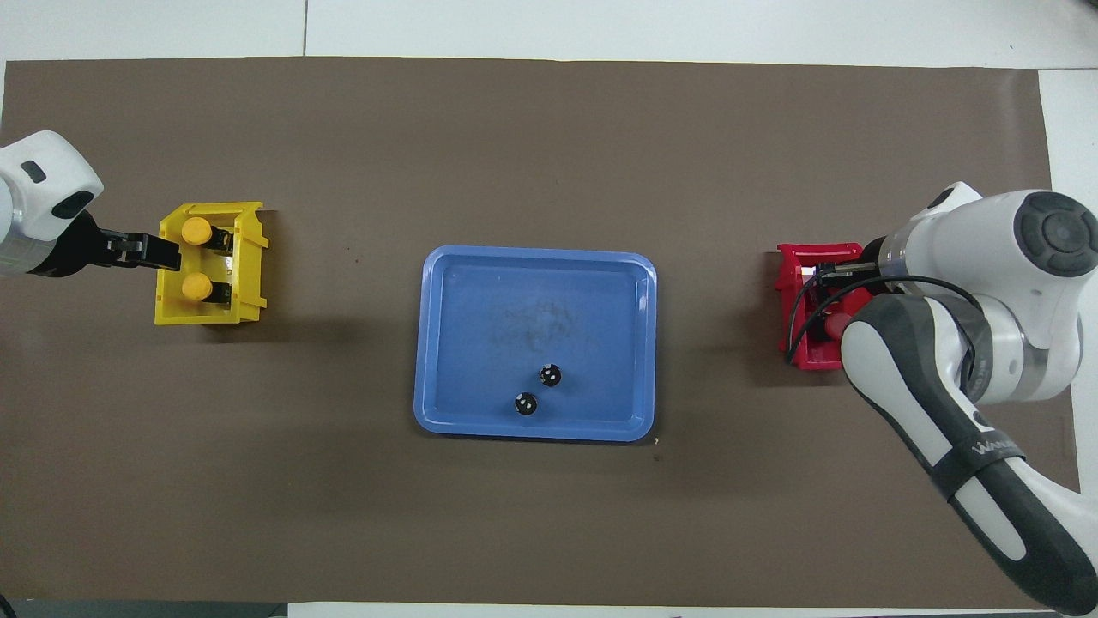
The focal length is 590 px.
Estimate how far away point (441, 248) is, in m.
0.854
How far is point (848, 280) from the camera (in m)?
0.683
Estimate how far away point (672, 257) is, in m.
0.871
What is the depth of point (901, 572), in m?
0.813
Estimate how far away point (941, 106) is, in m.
0.887
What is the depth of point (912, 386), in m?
0.453
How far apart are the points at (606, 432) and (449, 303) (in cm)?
29.0
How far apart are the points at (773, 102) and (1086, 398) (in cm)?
61.9
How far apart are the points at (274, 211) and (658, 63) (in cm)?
62.1
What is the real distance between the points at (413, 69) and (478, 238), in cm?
27.7
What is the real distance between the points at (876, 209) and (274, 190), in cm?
90.0
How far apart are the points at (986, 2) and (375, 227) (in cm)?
100.8
